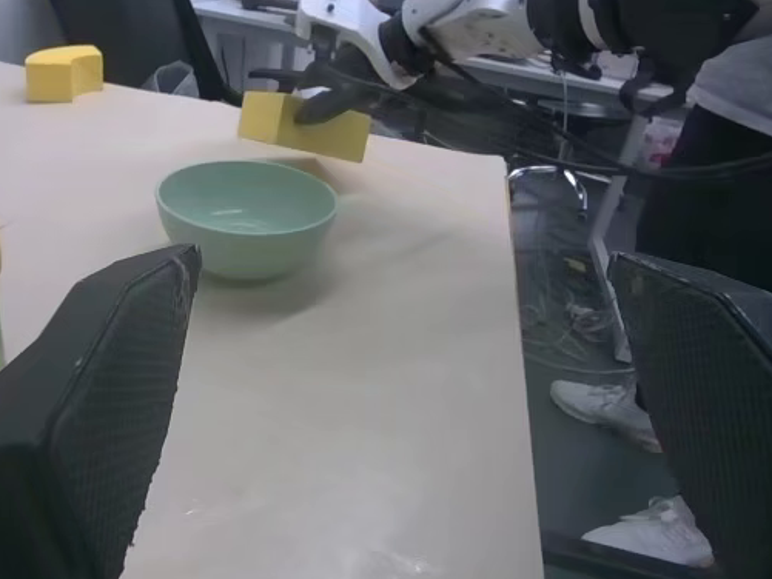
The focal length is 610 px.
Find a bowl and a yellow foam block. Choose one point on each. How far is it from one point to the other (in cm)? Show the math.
Bowl: pixel (258, 219), depth ≈ 47.4 cm
Yellow foam block: pixel (62, 73), depth ≈ 73.0 cm
Offset across the image ≈ 33.5 cm
Depth offset = 73.0 - 47.4 = 25.6 cm
Total distance = sqrt(offset across the image^2 + depth offset^2) = sqrt(33.5^2 + 25.6^2) = 42.2 cm
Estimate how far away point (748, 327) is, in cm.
6.9
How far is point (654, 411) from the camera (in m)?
0.088
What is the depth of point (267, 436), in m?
0.310
